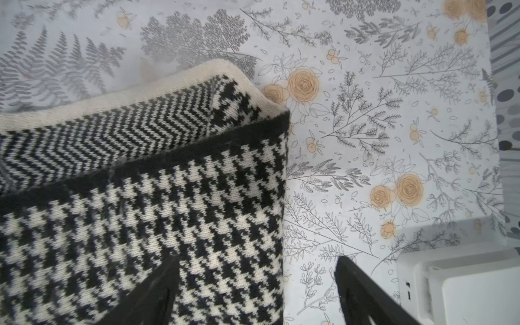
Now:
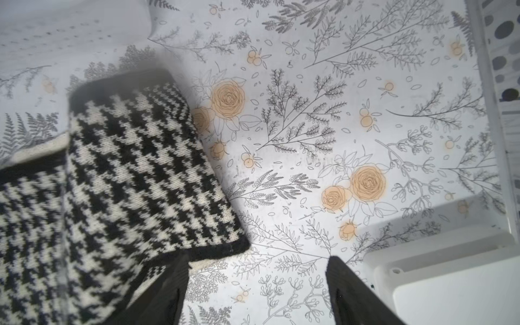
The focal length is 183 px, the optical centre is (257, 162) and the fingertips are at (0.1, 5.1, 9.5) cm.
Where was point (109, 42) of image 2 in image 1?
out of view
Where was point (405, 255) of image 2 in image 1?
[438, 258]
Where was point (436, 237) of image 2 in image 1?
[456, 248]
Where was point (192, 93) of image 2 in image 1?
[272, 70]
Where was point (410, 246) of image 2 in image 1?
[436, 252]
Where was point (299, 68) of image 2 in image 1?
[368, 76]
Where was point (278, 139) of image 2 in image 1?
[342, 132]
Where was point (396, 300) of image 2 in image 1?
[444, 292]
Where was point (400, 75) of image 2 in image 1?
[443, 105]
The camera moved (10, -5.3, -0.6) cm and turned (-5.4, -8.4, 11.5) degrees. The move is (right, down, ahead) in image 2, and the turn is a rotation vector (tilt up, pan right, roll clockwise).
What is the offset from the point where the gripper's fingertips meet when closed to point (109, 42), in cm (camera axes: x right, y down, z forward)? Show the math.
Same point in image 1: out of view, so can't triangulate
Estimated depth: about 20.5 cm
Right of the camera: about -16.7 cm
Down from the camera: about -12.7 cm
From the fingertips = (right, down, depth) - fingertips = (-16.7, -12.7, 20.5) - (0.1, 5.1, 9.5) = (-16.8, -17.8, 11.0) cm
Would the fingertips close on that exact spot? no
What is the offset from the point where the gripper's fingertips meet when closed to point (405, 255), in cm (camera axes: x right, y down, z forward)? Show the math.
Same point in image 1: (438, 258)
Lens distortion: small
With the camera's turn undone = (438, 258) rotated by (5.4, 8.4, -11.5) degrees = (509, 207)
Disparity in x = 509 - 405 = 104 px
Pixels from centre = 509 - 257 = 252 px
Depth = (focal length * move right - pixels from centre * move ahead) / disparity = (183 * 10 - 252 * (-0.6)) / 104 = (1830 - (-151.2)) / 104 = 1981.2 / 104 = 19.1 cm
Right of the camera: about 15.6 cm
Down from the camera: about 9.0 cm
From the fingertips = (right, down, depth) - fingertips = (15.6, 9.0, 19.1) - (0.1, 5.1, 9.5) = (15.5, 3.9, 9.6) cm
Would the fingertips close on that exact spot? no
